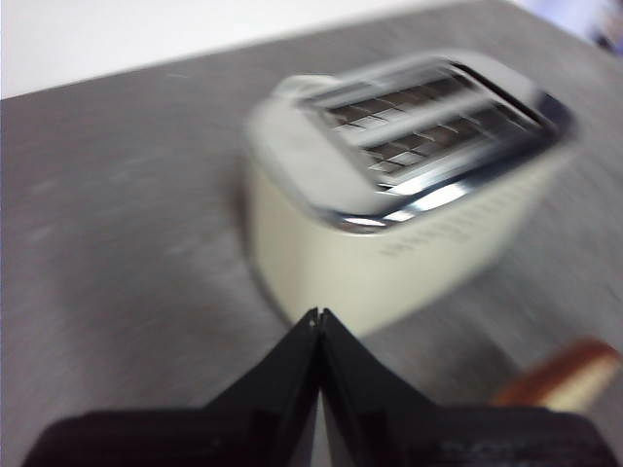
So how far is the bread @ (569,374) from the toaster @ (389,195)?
The bread @ (569,374) and the toaster @ (389,195) are 15.9cm apart.
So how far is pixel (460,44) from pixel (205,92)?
Pixel (460,44) and pixel (205,92) are 47.9cm apart.
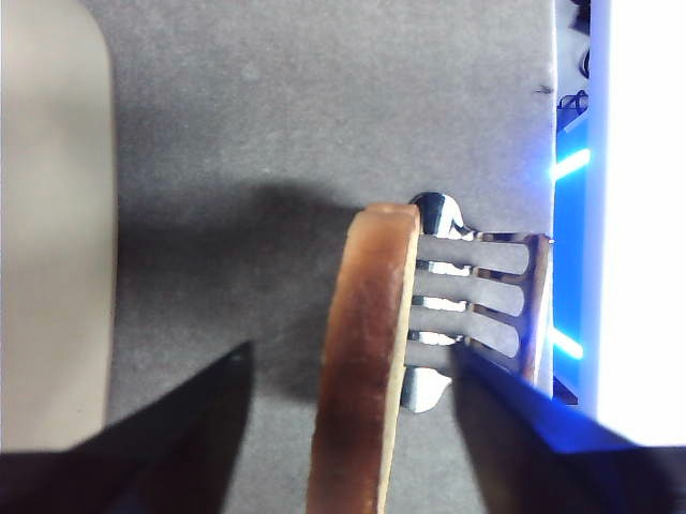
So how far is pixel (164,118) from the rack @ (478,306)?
Pixel (164,118) and the rack @ (478,306) are 19.5cm apart.
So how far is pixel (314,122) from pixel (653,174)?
Pixel (314,122) and pixel (653,174) are 18.9cm apart.
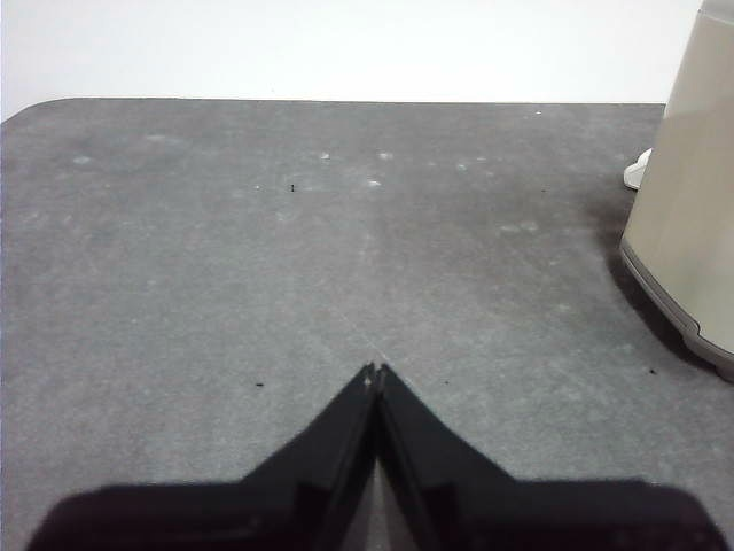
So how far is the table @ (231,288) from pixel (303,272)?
The table @ (231,288) and pixel (303,272) are 5.0cm apart.
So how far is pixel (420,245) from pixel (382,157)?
Pixel (420,245) and pixel (382,157) are 17.9cm apart.
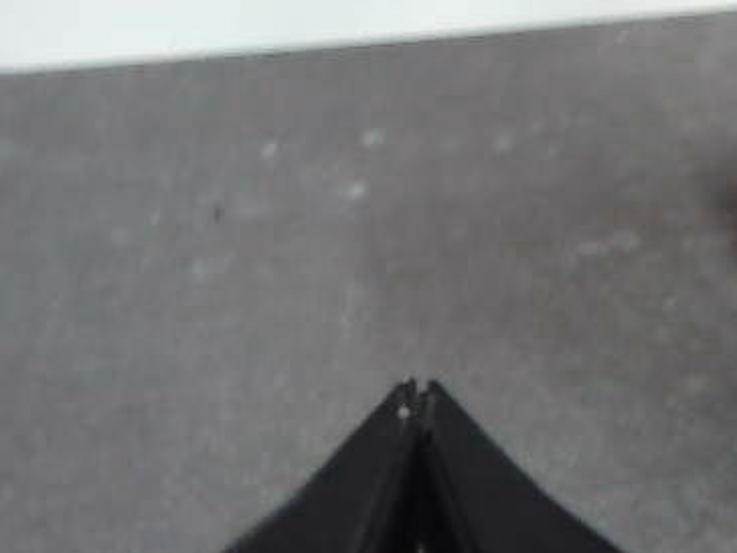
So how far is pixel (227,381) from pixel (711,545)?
Pixel (227,381) and pixel (711,545) are 18.8cm apart.
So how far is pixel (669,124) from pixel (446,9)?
Pixel (669,124) and pixel (446,9) are 24.9cm apart.
